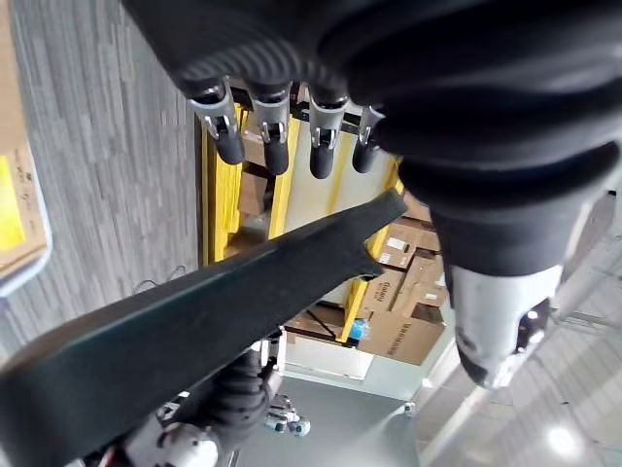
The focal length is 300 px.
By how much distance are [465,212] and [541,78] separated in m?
0.03

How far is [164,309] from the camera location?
0.349ft

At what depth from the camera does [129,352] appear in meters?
0.10

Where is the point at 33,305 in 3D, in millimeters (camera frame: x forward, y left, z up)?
(967, 911, -178)

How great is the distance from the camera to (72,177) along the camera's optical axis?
3.200 ft

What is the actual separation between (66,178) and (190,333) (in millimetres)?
1156

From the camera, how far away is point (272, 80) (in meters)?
0.09

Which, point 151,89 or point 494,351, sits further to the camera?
point 151,89

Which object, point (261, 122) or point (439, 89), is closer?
point (439, 89)

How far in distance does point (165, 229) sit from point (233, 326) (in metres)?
1.66

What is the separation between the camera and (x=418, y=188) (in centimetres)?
7.5

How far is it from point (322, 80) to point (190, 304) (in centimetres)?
8.6

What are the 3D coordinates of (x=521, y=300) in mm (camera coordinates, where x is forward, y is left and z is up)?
(87, -58, -14)

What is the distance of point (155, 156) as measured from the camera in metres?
1.34

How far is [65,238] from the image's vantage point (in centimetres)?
101.5

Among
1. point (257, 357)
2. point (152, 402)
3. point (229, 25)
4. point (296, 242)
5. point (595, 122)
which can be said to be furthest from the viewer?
point (257, 357)

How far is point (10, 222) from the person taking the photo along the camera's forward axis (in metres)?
0.34

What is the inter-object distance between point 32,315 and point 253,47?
129.9 cm

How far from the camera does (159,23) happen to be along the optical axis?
0.264 ft

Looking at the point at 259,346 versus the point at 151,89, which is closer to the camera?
the point at 259,346

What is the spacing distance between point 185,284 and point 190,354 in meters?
0.03

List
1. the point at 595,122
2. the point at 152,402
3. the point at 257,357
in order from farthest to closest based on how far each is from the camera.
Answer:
the point at 257,357
the point at 152,402
the point at 595,122

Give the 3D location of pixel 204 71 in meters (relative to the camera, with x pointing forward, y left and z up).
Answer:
(0.093, 0.035, 0.055)
